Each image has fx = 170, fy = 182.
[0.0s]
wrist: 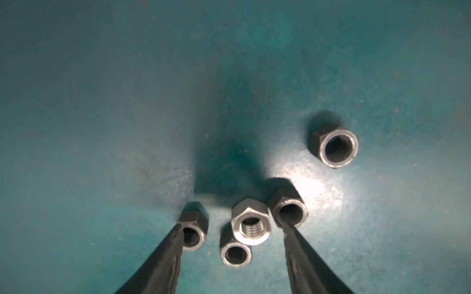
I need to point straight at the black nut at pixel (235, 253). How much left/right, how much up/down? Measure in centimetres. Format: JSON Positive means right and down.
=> {"right_cm": 0.3, "down_cm": 2.6}
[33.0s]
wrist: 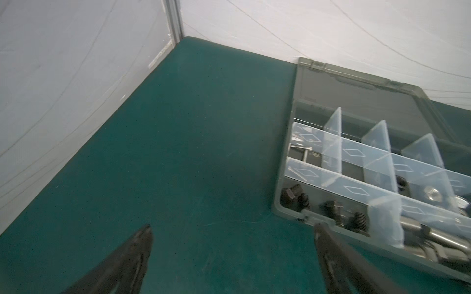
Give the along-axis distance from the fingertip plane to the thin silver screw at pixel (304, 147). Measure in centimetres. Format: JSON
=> {"result_cm": 20.3}
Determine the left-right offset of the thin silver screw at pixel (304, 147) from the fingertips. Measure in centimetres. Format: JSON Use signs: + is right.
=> {"right_cm": 13.4}
